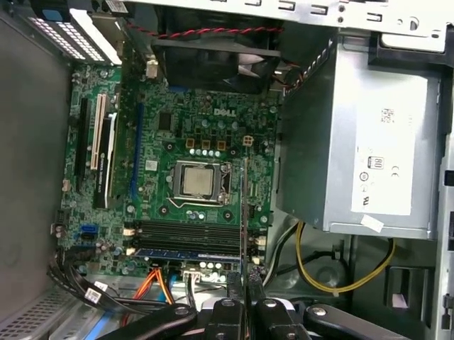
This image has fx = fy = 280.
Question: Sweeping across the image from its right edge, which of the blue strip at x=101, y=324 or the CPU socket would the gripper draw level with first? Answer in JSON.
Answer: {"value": "the CPU socket"}

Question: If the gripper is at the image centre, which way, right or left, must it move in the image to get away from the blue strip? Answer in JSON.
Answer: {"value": "right"}

